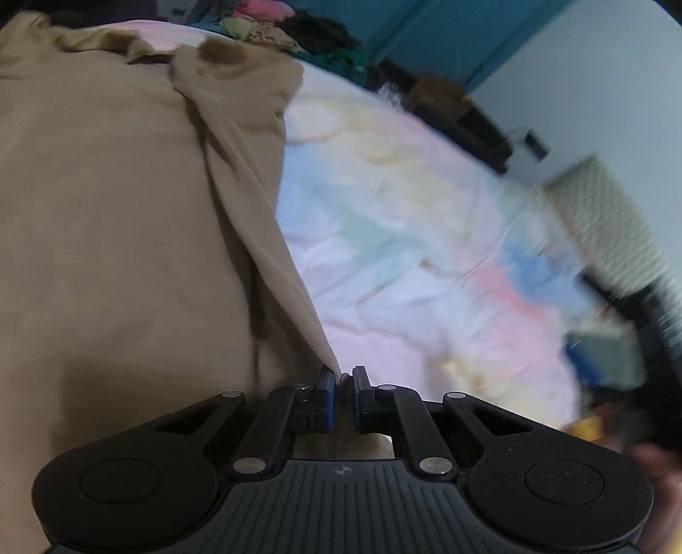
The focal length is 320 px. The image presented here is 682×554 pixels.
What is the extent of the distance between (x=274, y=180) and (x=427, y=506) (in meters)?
0.297

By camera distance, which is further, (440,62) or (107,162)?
(440,62)

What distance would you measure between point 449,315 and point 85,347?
0.369 metres

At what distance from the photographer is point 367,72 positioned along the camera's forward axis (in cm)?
112.3

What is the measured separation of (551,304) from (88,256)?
32.16 inches

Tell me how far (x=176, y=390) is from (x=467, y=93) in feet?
7.578

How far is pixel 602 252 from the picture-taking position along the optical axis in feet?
3.294

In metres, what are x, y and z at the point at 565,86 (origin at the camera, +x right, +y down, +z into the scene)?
(1.239, -1.163, 1.172)

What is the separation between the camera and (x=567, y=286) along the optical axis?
722 mm

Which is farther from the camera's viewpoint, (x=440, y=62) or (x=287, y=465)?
(x=440, y=62)

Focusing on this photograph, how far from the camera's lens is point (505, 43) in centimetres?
137.7

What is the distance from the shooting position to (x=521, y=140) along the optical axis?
4.770ft

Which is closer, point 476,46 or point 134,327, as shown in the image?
point 134,327

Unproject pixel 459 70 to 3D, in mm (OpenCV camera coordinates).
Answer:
(741, -1439, 1587)

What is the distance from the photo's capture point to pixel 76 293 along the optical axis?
150 millimetres

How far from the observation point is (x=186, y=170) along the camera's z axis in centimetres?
24.6

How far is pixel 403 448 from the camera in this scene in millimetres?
73
